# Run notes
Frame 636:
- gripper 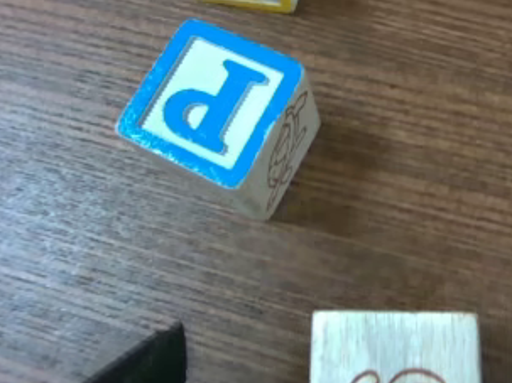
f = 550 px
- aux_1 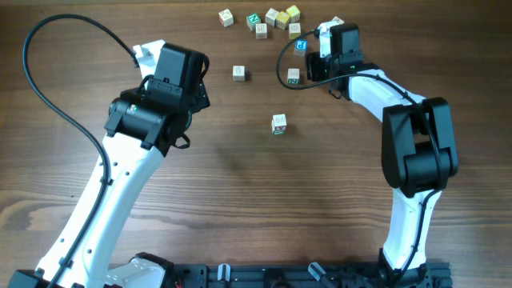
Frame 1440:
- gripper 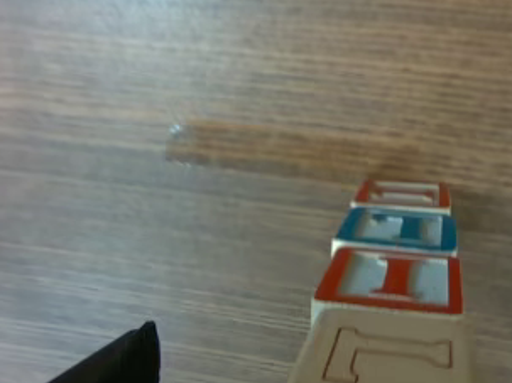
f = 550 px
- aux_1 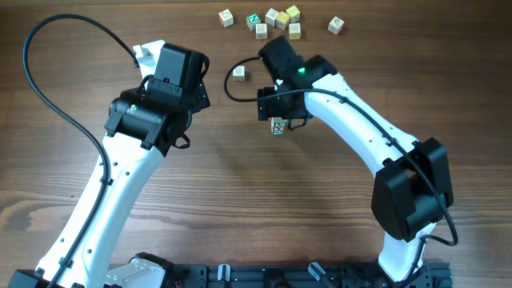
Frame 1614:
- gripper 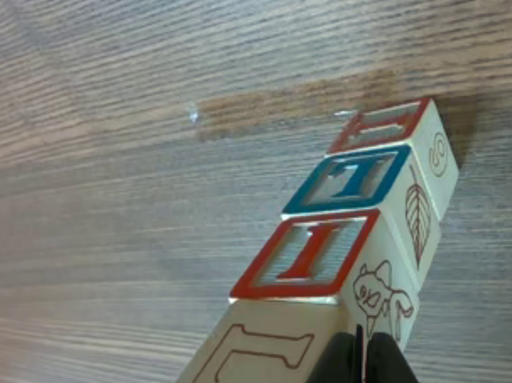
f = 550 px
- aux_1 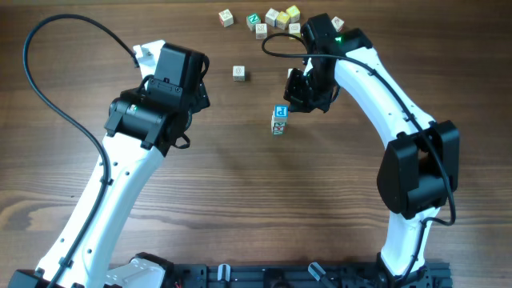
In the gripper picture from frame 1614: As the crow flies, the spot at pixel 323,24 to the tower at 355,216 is 3 in.
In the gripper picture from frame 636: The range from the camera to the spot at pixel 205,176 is 4 in.
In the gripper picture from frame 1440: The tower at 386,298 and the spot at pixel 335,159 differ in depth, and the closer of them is the tower at 386,298.
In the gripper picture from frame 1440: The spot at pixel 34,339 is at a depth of 10 in.
